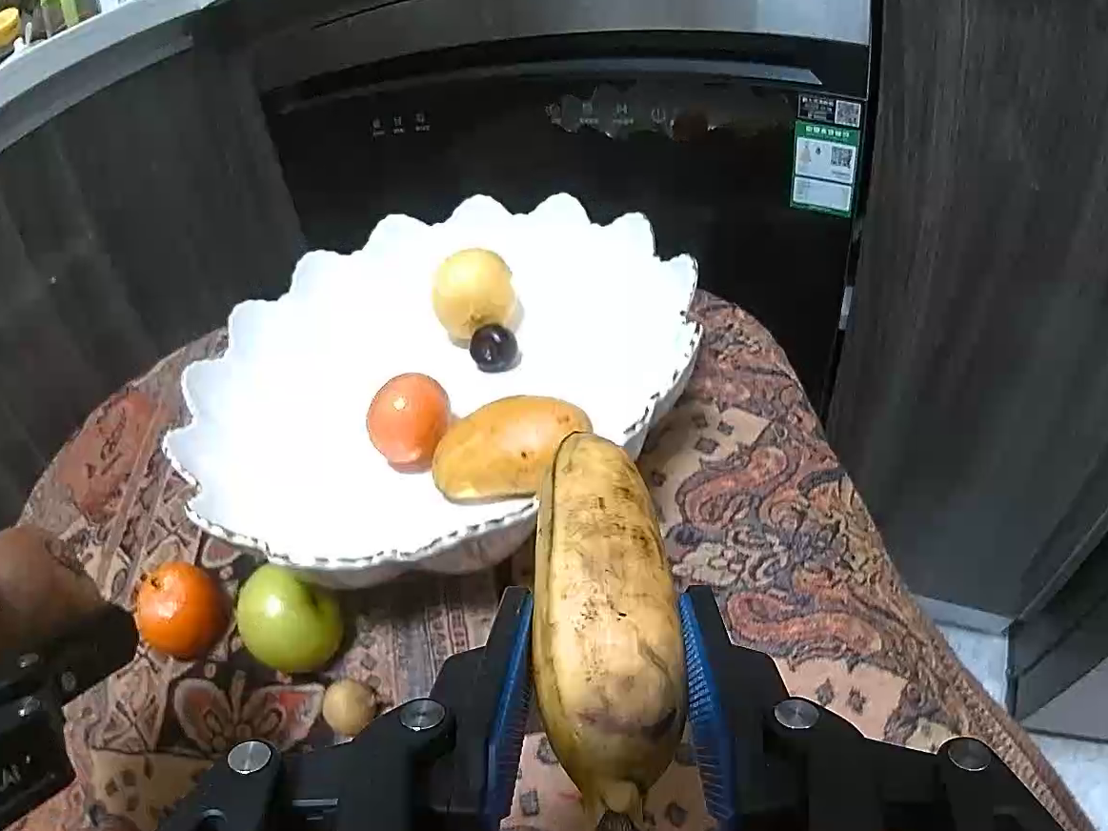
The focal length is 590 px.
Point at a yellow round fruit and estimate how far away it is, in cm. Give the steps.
Pixel: (473, 284)
Endpoints: (433, 308), (510, 277)
Size in the image = √((510 − 433)² + (308 − 277)²) = 83 px
Physical size ≈ 5.0 cm
Distance = focal length × physical size / size in the image = 590 × 5.0 / 83 = 35.5 cm
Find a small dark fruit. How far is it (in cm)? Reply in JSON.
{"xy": [493, 349], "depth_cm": 32.5}
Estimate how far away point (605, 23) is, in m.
0.33
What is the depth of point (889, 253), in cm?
37.4
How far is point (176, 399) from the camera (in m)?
0.38
